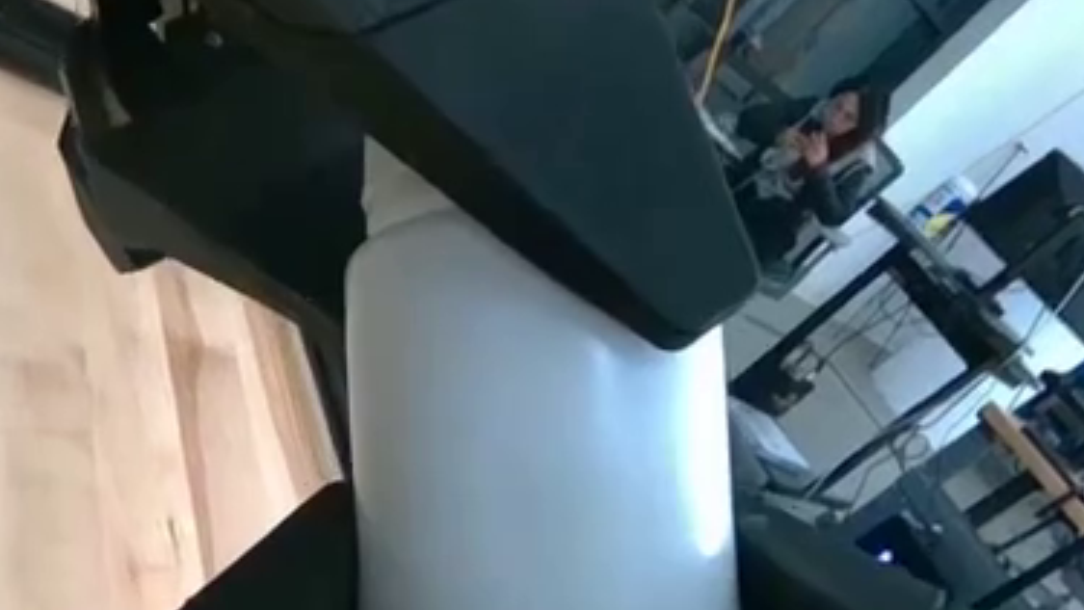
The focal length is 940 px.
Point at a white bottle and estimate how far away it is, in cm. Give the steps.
Position in the image: (539, 429)
Edge pixels: (354, 461), (726, 449)
Apparent span = √((726 - 354)² + (461 - 449)²) = 372 px
Actual span ≈ 3.6 cm
Distance = focal length · actual span / apparent span = 940 · 3.6 / 372 = 9.1 cm
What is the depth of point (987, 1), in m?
4.147
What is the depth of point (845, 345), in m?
3.605
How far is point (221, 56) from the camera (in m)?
0.121
